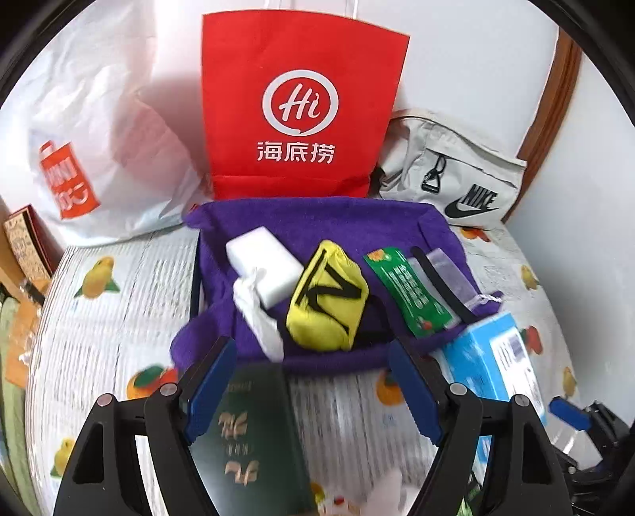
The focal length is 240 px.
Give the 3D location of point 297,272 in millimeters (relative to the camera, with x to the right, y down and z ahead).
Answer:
(-16, -4, 239)

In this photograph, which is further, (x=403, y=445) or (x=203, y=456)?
(x=403, y=445)

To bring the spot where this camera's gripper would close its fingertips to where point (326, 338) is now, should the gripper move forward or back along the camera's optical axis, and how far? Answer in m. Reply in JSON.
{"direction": "forward", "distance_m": 0.075}

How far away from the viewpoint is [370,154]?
289 mm

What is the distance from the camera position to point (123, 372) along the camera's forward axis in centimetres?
17.5

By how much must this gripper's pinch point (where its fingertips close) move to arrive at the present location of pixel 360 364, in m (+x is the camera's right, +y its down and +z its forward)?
(0.041, 0.043, 0.071)

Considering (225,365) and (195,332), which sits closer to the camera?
(225,365)

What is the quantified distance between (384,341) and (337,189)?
0.699 feet

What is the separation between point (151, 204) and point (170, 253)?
0.216ft

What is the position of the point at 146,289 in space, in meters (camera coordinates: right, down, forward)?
(-0.191, 0.016, 0.233)

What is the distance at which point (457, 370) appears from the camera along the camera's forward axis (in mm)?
218

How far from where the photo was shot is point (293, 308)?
0.672 feet

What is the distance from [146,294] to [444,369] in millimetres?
345

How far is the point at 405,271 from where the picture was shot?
288 millimetres

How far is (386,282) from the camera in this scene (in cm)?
28.2

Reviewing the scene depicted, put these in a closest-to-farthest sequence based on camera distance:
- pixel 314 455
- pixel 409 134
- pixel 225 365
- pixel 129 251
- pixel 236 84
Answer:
pixel 225 365, pixel 314 455, pixel 236 84, pixel 129 251, pixel 409 134

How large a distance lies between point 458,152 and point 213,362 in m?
0.40

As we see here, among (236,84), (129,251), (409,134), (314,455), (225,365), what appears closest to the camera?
(225,365)

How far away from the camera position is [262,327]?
0.20 meters

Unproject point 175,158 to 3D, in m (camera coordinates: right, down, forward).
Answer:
(-0.169, -0.144, 0.239)

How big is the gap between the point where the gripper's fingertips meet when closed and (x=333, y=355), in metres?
0.07

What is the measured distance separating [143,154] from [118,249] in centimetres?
14.3

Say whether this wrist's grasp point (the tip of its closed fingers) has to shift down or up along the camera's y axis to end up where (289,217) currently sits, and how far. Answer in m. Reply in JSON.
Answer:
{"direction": "up", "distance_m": 0.110}

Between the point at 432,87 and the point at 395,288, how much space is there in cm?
38.2

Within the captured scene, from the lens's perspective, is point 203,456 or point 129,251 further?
point 129,251

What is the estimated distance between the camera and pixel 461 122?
36.7 centimetres

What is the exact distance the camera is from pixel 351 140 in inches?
10.61
